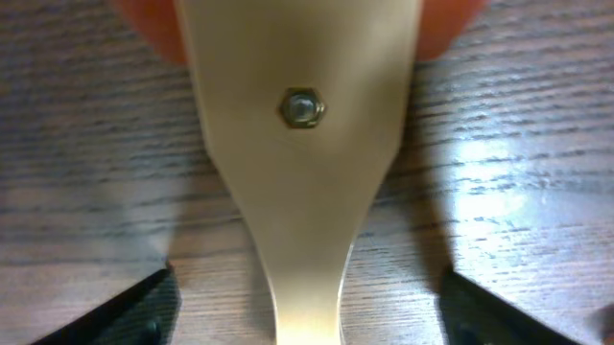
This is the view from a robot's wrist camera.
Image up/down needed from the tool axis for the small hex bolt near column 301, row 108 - Up.
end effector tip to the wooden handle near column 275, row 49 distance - 3 in.
